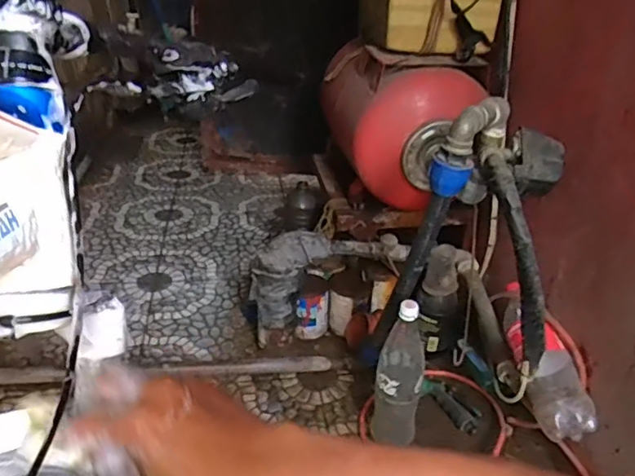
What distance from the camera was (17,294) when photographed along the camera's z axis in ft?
1.072

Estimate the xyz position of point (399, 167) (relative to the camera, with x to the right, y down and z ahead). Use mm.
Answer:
(165, -142, 1124)

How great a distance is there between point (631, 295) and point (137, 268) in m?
1.233

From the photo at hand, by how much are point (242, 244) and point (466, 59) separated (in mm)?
879

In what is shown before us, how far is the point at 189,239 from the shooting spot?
1.722m

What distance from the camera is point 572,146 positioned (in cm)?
96.6

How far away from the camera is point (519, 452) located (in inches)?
42.43

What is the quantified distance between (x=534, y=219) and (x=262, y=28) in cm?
119.8

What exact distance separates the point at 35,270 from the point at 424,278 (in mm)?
953

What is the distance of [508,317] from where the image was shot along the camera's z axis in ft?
3.491

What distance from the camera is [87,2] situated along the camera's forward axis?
2.356 meters

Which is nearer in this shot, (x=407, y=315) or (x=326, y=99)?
(x=407, y=315)

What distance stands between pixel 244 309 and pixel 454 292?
1.770ft

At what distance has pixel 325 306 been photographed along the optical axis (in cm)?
132.1

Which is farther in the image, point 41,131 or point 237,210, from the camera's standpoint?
point 237,210

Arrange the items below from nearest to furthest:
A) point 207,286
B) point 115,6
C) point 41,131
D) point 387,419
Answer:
point 41,131, point 387,419, point 207,286, point 115,6

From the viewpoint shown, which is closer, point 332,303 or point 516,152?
point 516,152

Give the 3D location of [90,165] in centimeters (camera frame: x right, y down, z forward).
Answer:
(-85.8, -27.3, 210.2)

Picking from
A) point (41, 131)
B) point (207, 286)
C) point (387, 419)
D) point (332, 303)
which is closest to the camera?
point (41, 131)

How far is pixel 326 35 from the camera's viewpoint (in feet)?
6.040

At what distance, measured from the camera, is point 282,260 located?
3.830 feet

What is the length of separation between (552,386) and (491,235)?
37.1 cm

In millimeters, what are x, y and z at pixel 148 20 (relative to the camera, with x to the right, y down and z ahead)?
(-815, -1047, 2681)
